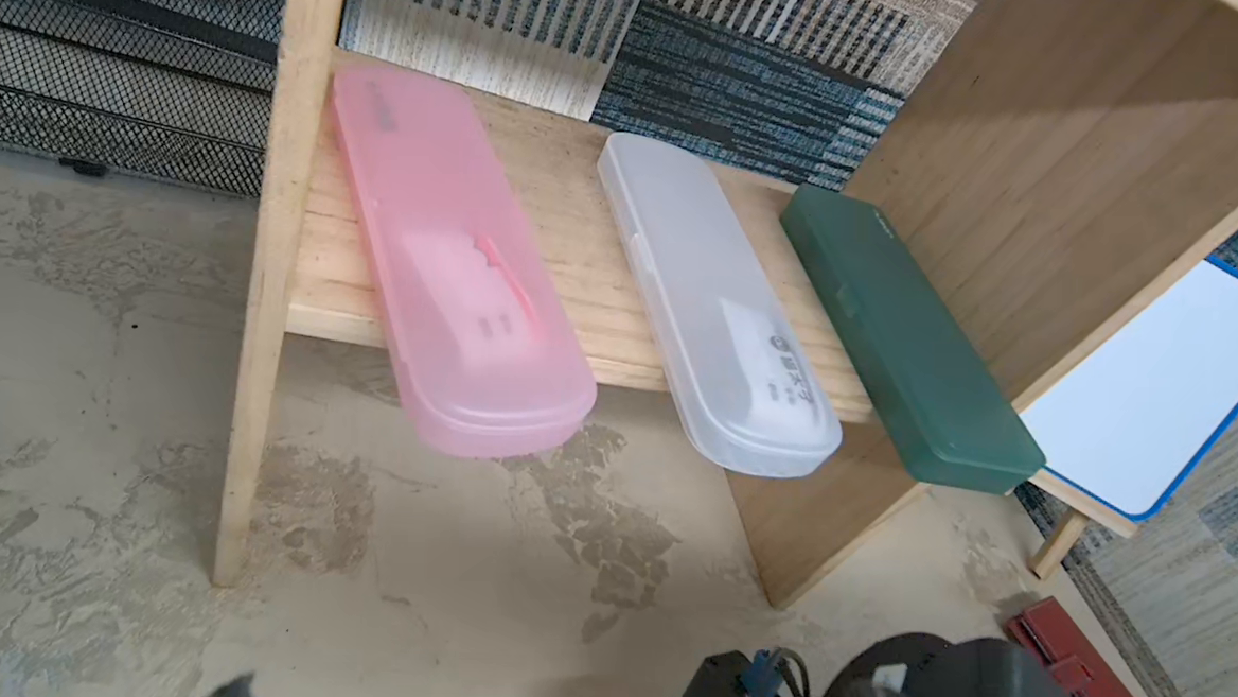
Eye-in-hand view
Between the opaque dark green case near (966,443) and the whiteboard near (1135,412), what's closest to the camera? the opaque dark green case
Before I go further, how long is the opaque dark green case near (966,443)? about 19.7 centimeters
